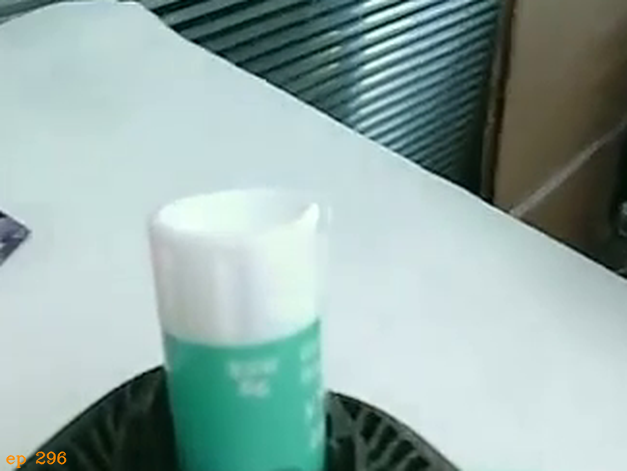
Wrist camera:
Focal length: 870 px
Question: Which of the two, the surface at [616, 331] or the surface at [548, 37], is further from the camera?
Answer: surface at [548, 37]

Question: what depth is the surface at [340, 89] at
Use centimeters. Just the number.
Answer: 105.7

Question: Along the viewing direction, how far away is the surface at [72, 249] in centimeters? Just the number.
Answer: 49.0

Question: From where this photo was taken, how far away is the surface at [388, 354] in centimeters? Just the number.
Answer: 44.5

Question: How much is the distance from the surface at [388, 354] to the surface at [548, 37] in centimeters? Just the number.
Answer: 75.1

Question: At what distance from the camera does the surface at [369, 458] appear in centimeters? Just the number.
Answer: 11.7

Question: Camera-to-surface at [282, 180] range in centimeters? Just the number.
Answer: 55.7

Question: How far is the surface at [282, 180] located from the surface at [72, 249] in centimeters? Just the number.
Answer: 14.2

